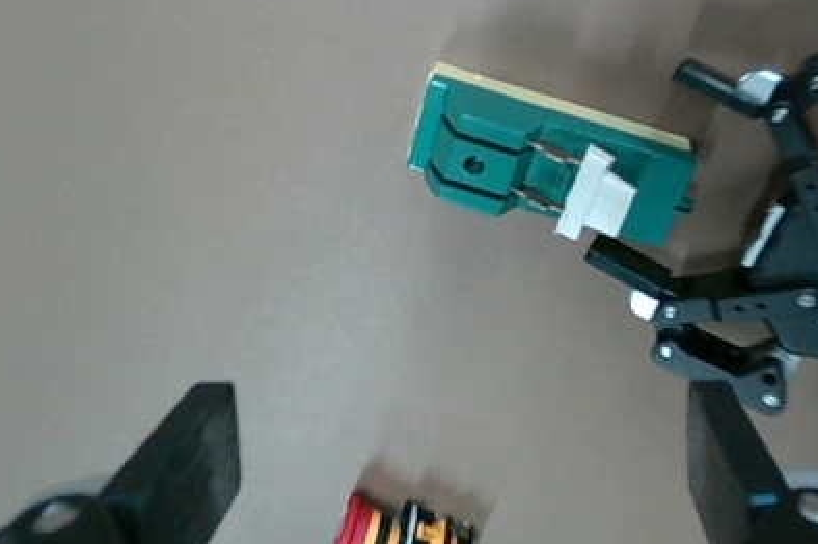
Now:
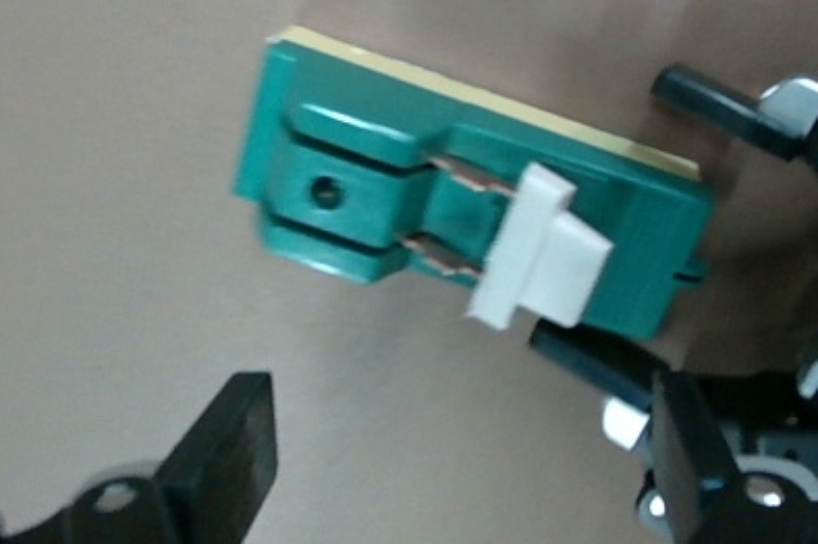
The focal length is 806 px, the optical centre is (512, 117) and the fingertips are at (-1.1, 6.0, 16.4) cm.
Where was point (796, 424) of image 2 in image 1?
[741, 293]
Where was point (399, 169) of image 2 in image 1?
[515, 151]
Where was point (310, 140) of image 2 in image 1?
[464, 136]
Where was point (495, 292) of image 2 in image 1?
[571, 219]
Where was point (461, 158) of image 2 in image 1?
[549, 143]
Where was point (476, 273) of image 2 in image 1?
[559, 208]
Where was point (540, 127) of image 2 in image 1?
[594, 122]
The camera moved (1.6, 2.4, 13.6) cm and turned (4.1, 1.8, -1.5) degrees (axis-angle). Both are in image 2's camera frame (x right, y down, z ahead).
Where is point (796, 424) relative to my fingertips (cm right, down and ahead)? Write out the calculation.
In image 1: (741, 293)
Lens distortion: small
Corrected for the turn = (741, 293) rotated by (-4.1, -1.8, 1.5) degrees = (712, 358)
Disparity in x = 712 - 796 = -84 px
Pixels from centre = 712 - 512 = 200 px
Depth = (focal length * move right - pixels from centre * move ahead) / disparity = (806 * 1.6 - 200 * 13.6) / (-84) = (1289.6 - 2720) / (-84) = -1430.4 / (-84) = 17.0 cm
Right of the camera = (x - centre x) * depth / focal length = (796 - 512) * 17.0 / 806 = 6.0 cm
Down from the camera = (y - centre y) * depth / focal length = (424 - 117) * 17.0 / 806 = 6.5 cm
Offset = (right, down, depth) - fingertips = (6.0, 6.5, 17.0) - (-1.1, 6.0, 16.4) = (7.1, 0.5, 0.6) cm
If I closed now, would that point be between the fingertips? no
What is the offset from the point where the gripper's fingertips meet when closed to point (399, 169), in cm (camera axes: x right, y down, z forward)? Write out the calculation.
In image 1: (515, 151)
Lens distortion: small
Corrected for the turn = (515, 151) rotated by (-4.1, -1.8, 1.5) degrees = (488, 209)
Disparity in x = 488 - 399 = 89 px
Pixels from centre = 488 - 512 = -24 px
Depth = (focal length * move right - pixels from centre * move ahead) / disparity = (806 * 1.6 - (-24) * 13.6) / 89 = (1289.6 - (-326.4)) / 89 = 1616 / 89 = 18.2 cm
Right of the camera = (x - centre x) * depth / focal length = (399 - 512) * 18.2 / 806 = -2.6 cm
Down from the camera = (y - centre y) * depth / focal length = (169 - 117) * 18.2 / 806 = 1.2 cm
Offset = (right, down, depth) - fingertips = (-2.6, 1.2, 18.2) - (-1.1, 6.0, 16.4) = (-1.5, -4.8, 1.8) cm
If I closed now, would that point be between the fingertips? no
